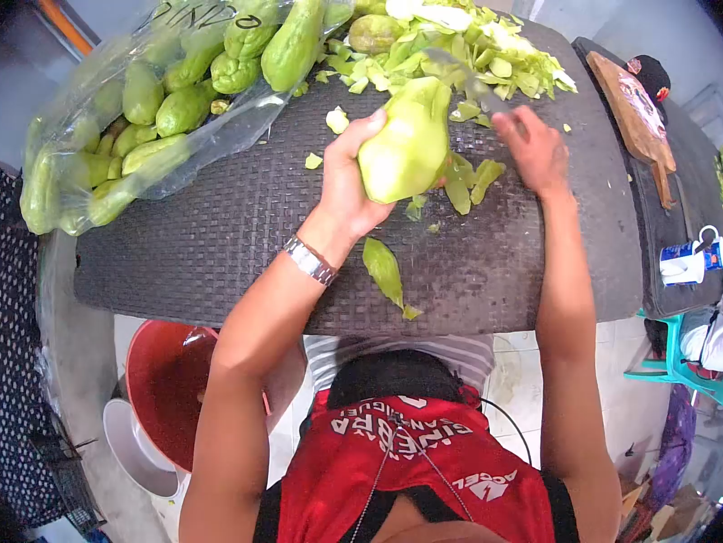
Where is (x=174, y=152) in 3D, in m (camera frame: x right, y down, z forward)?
(-0.289, -0.184, 0.331)

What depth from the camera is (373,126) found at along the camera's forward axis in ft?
0.722

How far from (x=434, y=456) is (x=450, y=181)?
337 millimetres

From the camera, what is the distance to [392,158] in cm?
22.4

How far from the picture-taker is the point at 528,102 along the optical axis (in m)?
0.364

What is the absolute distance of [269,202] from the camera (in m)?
0.373

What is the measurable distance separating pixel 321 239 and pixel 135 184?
32.8cm

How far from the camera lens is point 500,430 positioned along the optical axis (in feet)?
3.053

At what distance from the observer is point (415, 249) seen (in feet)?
1.164

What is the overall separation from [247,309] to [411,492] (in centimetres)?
24.3

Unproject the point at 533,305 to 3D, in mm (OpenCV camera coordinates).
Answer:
(243, 49, 340)

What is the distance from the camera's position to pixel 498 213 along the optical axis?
14.11 inches

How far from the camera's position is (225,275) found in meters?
0.358

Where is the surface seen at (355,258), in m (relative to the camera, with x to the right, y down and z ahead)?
(-0.007, -0.017, 0.356)

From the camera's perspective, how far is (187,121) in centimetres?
33.2
